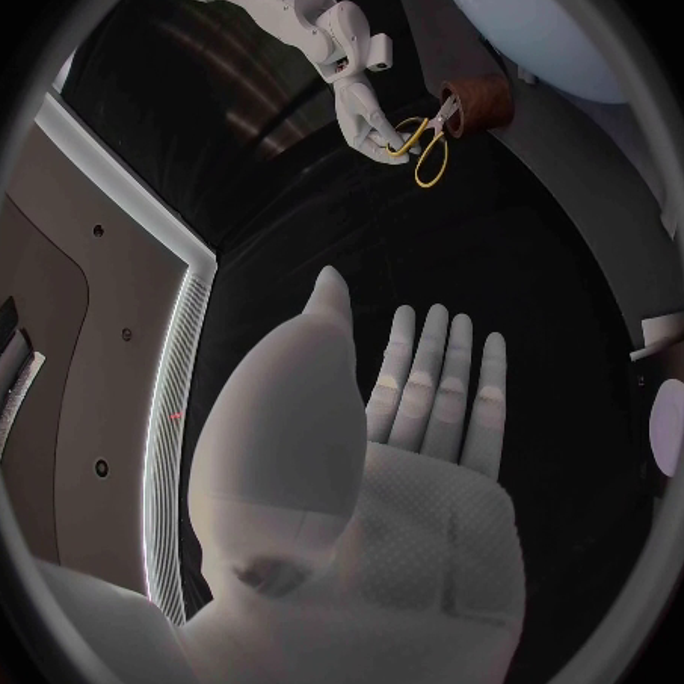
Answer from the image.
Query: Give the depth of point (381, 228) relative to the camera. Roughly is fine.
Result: 79 cm.
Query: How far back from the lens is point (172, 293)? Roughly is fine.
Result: 111 cm.
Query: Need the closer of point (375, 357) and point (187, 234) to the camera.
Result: Point (375, 357).
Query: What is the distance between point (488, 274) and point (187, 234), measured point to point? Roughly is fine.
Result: 186 cm.
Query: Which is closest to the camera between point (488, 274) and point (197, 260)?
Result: Point (488, 274).
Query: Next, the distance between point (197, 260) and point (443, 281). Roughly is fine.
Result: 165 cm.
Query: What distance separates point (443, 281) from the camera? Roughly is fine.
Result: 61 cm.
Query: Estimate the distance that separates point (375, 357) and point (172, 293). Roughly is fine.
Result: 139 cm.
